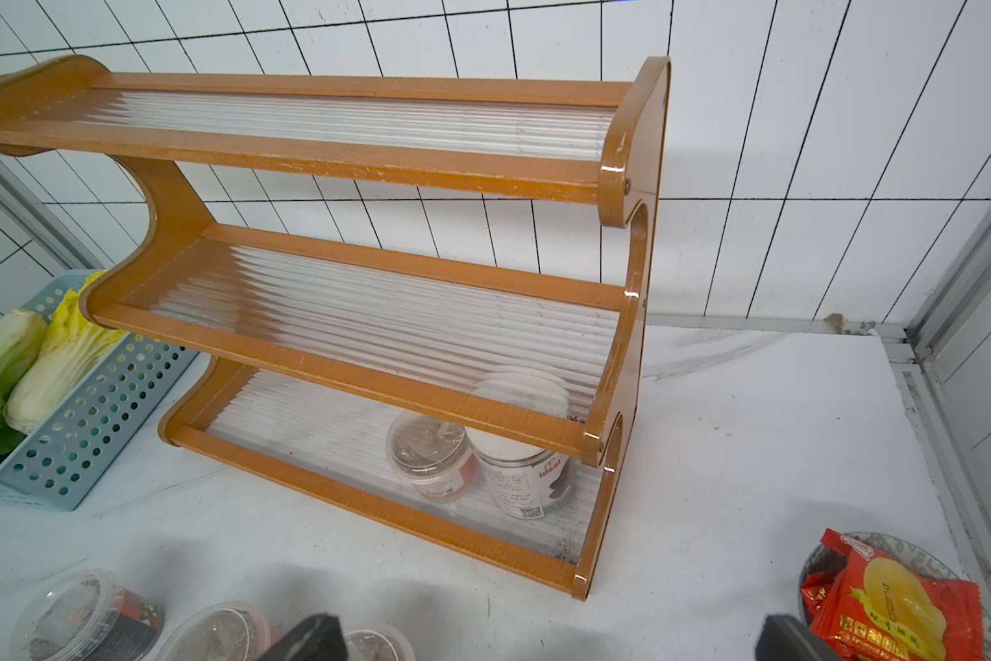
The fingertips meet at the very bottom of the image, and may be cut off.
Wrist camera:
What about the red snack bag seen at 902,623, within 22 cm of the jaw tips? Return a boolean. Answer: false
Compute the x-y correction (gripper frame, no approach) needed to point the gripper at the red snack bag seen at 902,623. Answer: 22.1 cm to the right, 15.7 cm down
